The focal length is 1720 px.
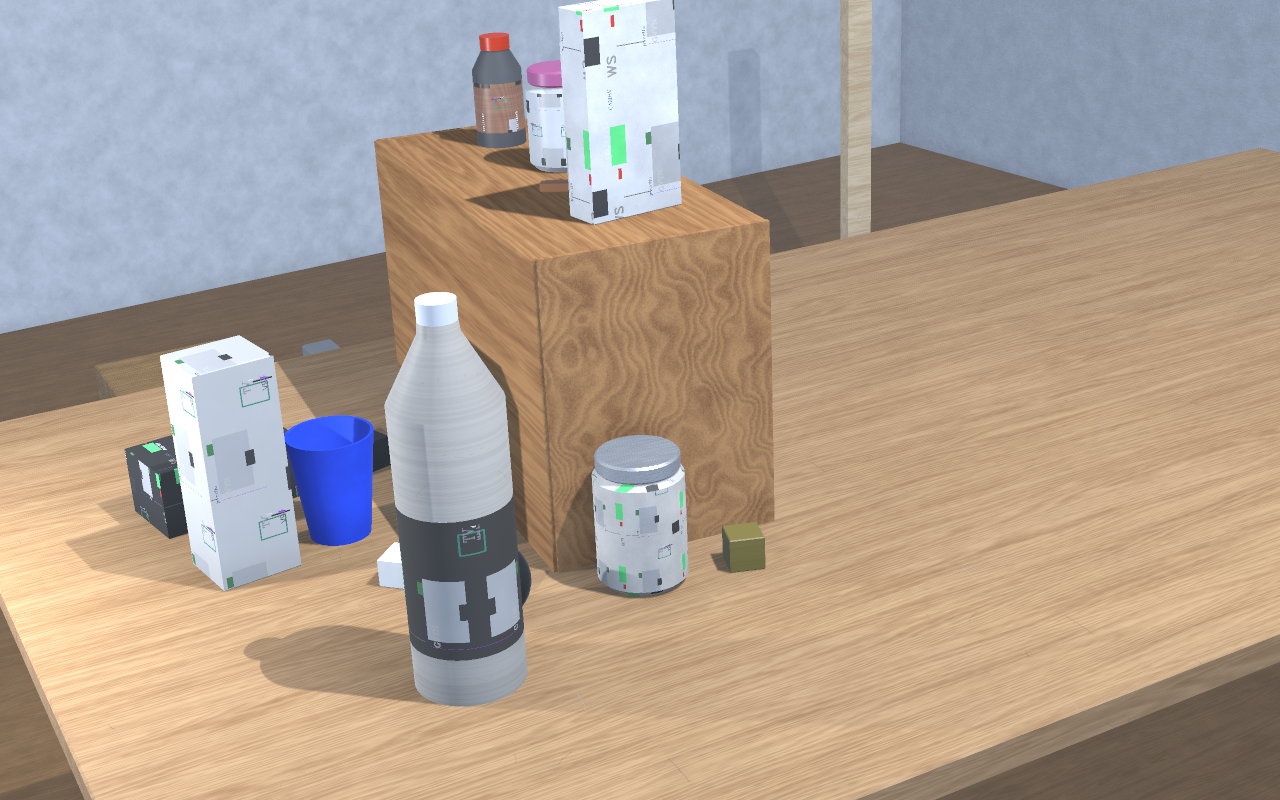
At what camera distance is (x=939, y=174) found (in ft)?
19.135

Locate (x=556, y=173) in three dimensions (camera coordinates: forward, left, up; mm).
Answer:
(1641, 80, 216)

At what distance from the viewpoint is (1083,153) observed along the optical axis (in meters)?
5.500

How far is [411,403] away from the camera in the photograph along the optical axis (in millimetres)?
1221

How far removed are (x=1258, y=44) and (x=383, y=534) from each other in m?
3.962

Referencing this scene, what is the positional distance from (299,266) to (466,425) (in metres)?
4.059

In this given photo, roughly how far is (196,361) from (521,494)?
12.07 inches

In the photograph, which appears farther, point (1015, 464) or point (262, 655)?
point (1015, 464)

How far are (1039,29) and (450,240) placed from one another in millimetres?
4326

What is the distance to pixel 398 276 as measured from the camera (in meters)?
1.813

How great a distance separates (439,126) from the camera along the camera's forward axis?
5263mm

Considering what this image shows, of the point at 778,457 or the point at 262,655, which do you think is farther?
the point at 778,457

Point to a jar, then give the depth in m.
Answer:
(640,515), 1.415 m

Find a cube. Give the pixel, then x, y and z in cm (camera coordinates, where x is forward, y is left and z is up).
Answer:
(743, 547), at (147.3, -8.9, -12.6)

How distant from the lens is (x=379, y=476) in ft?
5.577

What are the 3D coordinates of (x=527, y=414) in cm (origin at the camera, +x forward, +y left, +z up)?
(147.9, 9.7, -1.2)

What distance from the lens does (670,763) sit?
122.1 centimetres

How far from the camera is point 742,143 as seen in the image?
5890 millimetres
